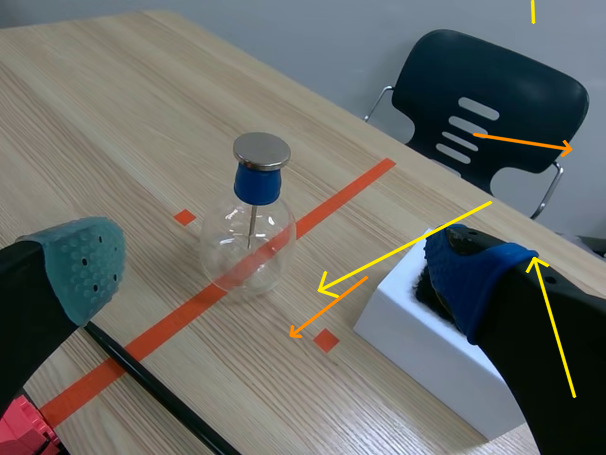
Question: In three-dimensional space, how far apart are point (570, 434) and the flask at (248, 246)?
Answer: Just about 11.1 inches.

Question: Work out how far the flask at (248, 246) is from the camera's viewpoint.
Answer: The depth is 13.1 inches.

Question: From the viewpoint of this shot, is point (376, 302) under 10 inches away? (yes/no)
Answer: No.

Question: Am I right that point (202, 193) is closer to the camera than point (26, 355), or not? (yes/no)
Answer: No.

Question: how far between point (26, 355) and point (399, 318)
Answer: They're about 11.5 inches apart.

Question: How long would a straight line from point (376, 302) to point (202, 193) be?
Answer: About 10.5 inches.

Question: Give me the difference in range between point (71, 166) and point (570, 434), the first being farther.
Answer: Point (71, 166) is 15.4 inches farther back.

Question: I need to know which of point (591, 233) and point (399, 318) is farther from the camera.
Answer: It's point (591, 233).

